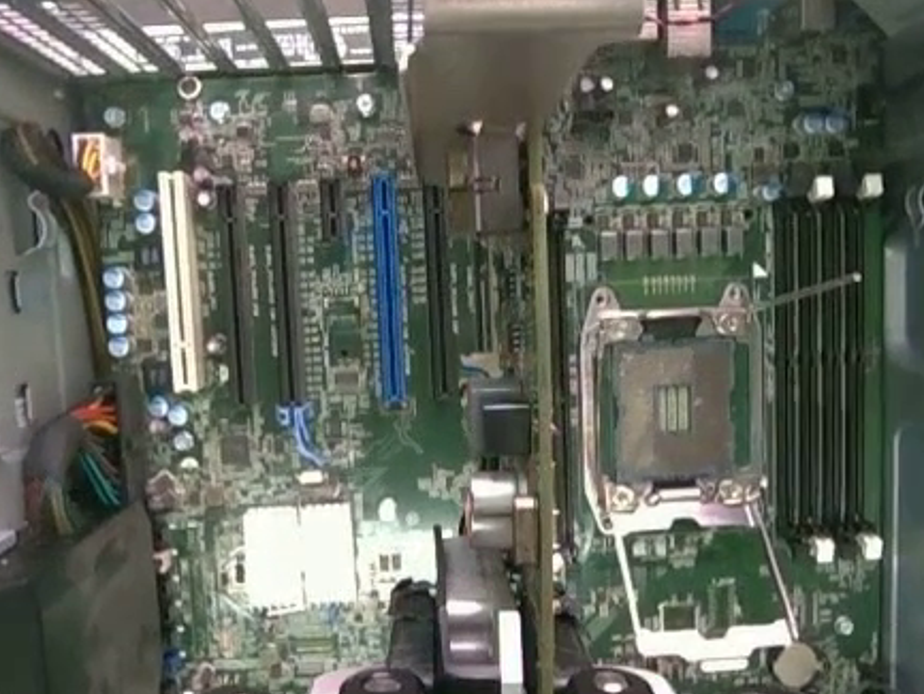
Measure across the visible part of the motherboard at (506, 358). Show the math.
Actual size ~ 31.6 cm
Edge pixels: (116, 365), (878, 352)
Size in the image = sqrt((878 - 116)**2 + (365 - 352)**2) = 762 px
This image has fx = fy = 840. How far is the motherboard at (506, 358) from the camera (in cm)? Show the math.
Depth = focal length * actual size / size in the image = 840 * 31.6 / 762 = 34.8 cm
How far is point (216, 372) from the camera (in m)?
0.342
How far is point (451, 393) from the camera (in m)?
0.346
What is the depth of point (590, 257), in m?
0.345
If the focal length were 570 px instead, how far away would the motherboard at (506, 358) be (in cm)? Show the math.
Depth = focal length * actual size / size in the image = 570 * 31.6 / 762 = 23.6 cm
